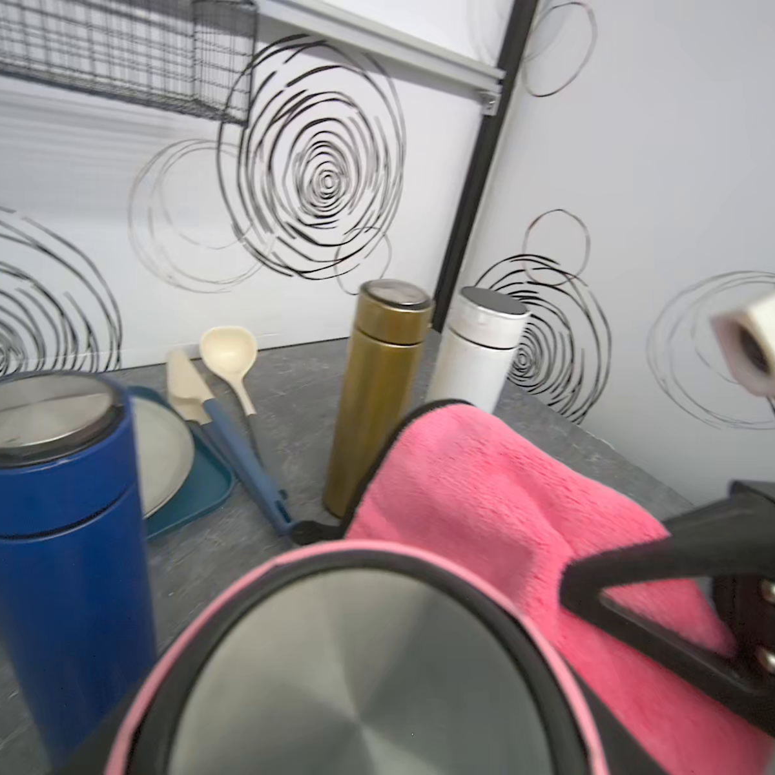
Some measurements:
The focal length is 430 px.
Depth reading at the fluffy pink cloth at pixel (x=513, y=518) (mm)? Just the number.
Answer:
181
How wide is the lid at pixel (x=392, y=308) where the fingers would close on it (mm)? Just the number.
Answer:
58
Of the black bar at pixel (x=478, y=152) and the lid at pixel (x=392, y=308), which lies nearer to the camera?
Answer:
lid
